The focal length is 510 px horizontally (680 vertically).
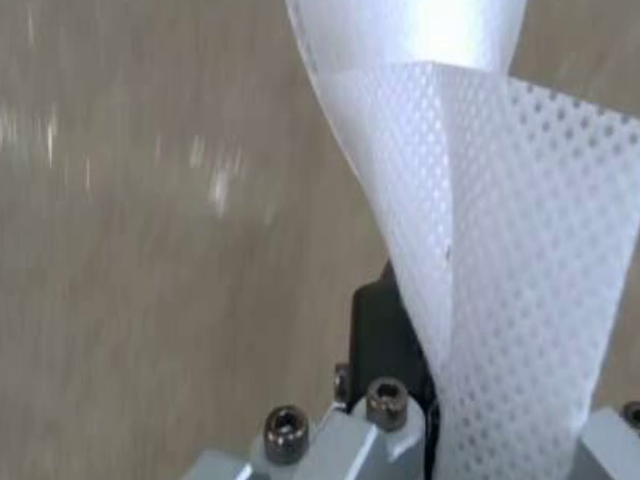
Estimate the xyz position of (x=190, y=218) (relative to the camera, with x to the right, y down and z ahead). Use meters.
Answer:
(-0.114, -0.013, 0.472)

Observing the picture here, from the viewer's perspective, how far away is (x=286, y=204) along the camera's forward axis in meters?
0.480

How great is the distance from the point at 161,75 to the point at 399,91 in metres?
0.473

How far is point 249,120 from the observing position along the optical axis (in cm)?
51.8

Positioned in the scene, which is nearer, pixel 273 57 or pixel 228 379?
pixel 228 379

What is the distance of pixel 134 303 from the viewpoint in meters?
0.439

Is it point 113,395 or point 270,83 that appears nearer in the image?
point 113,395

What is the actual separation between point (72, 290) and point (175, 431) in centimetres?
13.1

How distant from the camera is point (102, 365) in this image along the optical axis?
418mm

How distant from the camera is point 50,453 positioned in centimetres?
39.1

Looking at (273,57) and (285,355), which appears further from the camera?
(273,57)

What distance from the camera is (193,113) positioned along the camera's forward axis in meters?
0.519

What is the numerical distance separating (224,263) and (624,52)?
0.497 meters

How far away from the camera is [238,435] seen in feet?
1.296

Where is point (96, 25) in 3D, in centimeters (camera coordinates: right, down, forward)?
(-22.8, -16.5, 56.3)

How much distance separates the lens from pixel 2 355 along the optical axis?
0.421 metres

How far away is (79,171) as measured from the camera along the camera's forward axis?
19.26 inches

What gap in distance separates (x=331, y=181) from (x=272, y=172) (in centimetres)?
5.6

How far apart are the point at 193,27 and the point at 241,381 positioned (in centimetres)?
30.5

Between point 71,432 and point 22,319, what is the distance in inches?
3.45

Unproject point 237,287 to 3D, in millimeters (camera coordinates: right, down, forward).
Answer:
(-69, 31, 445)
